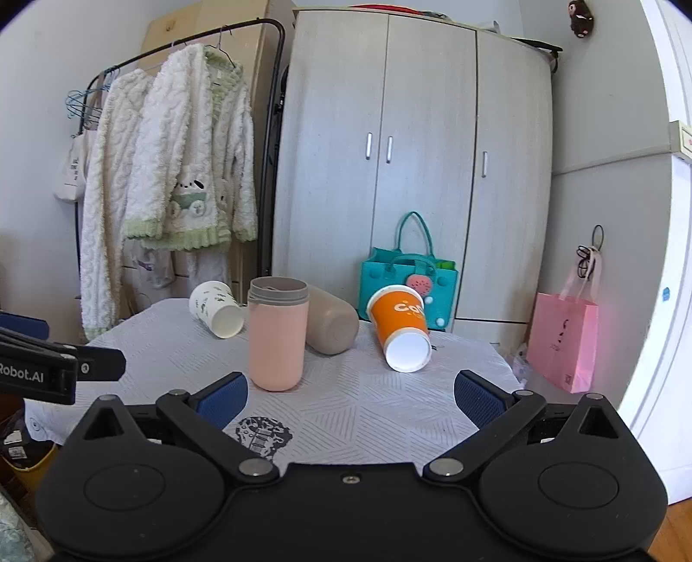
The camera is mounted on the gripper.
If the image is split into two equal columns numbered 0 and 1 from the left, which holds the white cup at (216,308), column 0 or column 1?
column 0
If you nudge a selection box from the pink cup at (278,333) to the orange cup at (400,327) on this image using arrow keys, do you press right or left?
right
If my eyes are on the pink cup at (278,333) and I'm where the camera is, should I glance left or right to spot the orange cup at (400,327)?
right
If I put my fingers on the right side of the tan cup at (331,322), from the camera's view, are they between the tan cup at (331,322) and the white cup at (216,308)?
no
